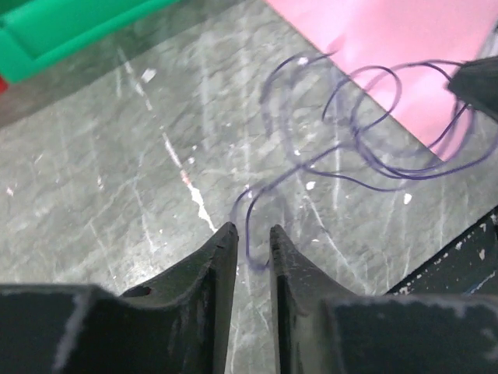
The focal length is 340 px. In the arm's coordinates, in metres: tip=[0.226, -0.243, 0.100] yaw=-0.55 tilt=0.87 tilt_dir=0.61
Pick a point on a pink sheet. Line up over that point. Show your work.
Pink sheet: pixel (387, 33)
Going straight down, the gripper lands at: (201, 199)
Error right in the picture ≈ 0.157 m
Error up in the picture ≈ 0.133 m
Picture right, in the arm's axes = (cos(yaw), sin(yaw)) = (cos(-0.55), sin(-0.55)) = (0.853, -0.523)
Picture up, in the arm's axes = (-sin(yaw), cos(yaw)) = (0.523, 0.853)
Move = error right · picture right + error up · picture up = 0.157 · (0.853, -0.523) + 0.133 · (0.523, 0.853) = (0.203, 0.031) m
New position = tip + move = (0.226, -0.243) + (0.203, 0.031) = (0.429, -0.212) m
Distance to move = √(0.203² + 0.031²) = 0.205 m
Lined up before the move (within 0.02 m)? 0.205 ≥ 0.02, so no
